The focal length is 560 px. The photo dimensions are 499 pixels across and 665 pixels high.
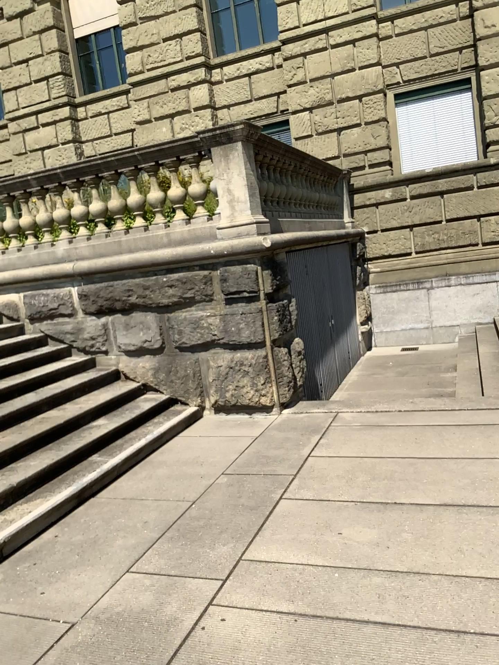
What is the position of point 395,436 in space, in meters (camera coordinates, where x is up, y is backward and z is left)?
(-0.91, -4.56, -1.20)

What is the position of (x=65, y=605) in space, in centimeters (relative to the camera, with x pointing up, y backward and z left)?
(-140, -278, 92)

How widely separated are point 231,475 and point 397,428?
1534 millimetres

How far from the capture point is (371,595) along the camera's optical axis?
8.29 feet

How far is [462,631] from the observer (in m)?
2.22

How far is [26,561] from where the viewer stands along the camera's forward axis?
3.30 m

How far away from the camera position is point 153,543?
329cm

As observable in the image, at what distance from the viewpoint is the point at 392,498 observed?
11.3 ft

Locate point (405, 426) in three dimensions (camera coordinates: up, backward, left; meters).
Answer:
(-0.87, -4.77, -1.35)

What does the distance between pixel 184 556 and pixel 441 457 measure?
2.00 meters

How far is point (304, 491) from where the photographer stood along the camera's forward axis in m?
3.74

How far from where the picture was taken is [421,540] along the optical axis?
2934mm

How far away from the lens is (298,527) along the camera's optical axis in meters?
3.24

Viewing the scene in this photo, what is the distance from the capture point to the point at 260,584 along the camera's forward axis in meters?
2.72

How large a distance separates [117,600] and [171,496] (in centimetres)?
118
